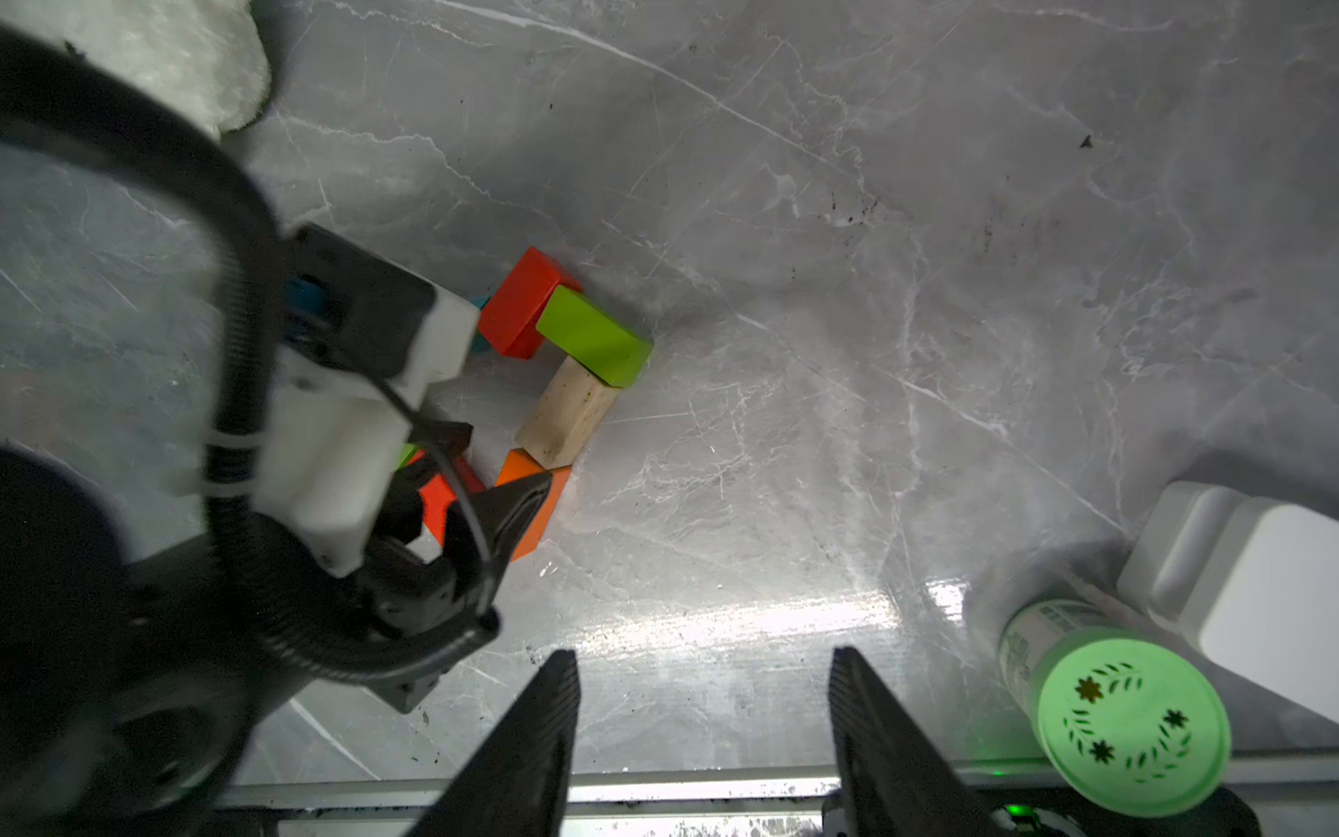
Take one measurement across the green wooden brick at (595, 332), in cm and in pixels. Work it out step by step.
Actual size ~ 3.0 cm
Opposite edges: (577, 360), (608, 315)
Apparent size = sqrt((608 - 577)**2 + (360 - 315)**2) = 55 px
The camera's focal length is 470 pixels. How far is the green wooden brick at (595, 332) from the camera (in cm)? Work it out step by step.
Distance from the camera = focal length * actual size / apparent size = 470 * 3.0 / 55 = 25.6 cm
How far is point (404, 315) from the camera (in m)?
0.141
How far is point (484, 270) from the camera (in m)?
0.325
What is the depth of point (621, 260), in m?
0.302
